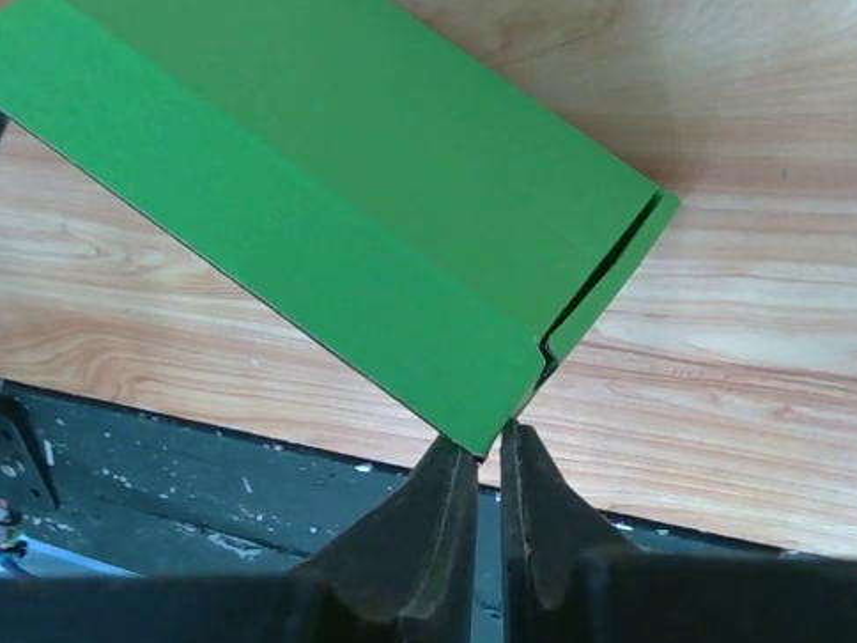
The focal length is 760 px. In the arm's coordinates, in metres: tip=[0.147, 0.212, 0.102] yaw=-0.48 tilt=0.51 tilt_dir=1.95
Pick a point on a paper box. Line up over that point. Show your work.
Paper box: at (293, 126)
Where the gripper would land: (591, 257)
Offset right in the image: about -0.038 m
Offset up in the image: about 0.054 m
Image right, in the arm's axes = (cos(yaw), sin(yaw)) = (cos(-0.48), sin(-0.48)) = (0.887, -0.462)
Image up, in the arm's axes = (-sin(yaw), cos(yaw)) = (0.462, 0.887)
Move = offset right * image right + offset up * image up = -0.038 * (0.887, -0.462) + 0.054 * (0.462, 0.887) = (-0.009, 0.065) m
Target = tip + move = (0.147, 0.212) + (-0.009, 0.065) = (0.138, 0.277) m
Distance to move = sqrt((-0.009)^2 + 0.065^2) = 0.066 m
Lined up to begin with (within 0.02 m)? 0.066 >= 0.02, so no
